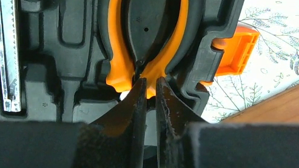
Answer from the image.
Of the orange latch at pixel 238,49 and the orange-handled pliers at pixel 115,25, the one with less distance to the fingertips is the orange-handled pliers.
